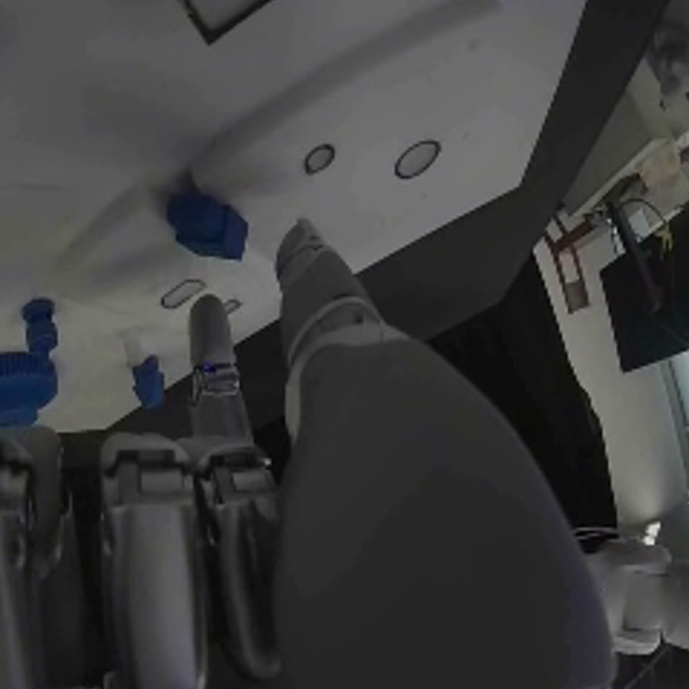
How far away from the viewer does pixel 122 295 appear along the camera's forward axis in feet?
0.517

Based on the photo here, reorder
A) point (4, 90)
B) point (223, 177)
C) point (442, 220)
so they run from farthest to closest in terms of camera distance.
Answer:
point (442, 220)
point (223, 177)
point (4, 90)

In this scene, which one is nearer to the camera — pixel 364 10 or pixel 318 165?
pixel 364 10

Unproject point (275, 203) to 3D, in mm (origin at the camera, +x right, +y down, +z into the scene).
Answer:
(-28, -48, 158)

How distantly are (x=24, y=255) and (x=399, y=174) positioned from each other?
0.529 feet

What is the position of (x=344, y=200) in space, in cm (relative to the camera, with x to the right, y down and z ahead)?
(0.1, -5.5, 17.9)

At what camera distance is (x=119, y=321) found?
0.575 ft

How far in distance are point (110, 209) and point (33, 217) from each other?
2.8cm

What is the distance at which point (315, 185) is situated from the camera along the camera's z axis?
0.160 metres

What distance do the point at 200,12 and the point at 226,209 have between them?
0.073 metres

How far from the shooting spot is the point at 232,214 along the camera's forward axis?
0.137 metres

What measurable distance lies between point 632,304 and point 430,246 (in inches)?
50.20

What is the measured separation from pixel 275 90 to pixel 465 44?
0.068 meters

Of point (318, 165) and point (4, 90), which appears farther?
point (318, 165)

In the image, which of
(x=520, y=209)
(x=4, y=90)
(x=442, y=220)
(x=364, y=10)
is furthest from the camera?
(x=520, y=209)

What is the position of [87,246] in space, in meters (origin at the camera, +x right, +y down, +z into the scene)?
(-0.095, -0.032, 0.123)

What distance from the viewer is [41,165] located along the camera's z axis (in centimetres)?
8.9

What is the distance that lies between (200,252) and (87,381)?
14.2cm

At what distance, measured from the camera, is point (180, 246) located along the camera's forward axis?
15.1cm

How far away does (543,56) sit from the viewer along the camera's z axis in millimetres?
146

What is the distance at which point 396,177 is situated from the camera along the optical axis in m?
0.180

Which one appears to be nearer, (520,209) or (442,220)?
(442,220)

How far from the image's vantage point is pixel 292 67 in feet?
0.367
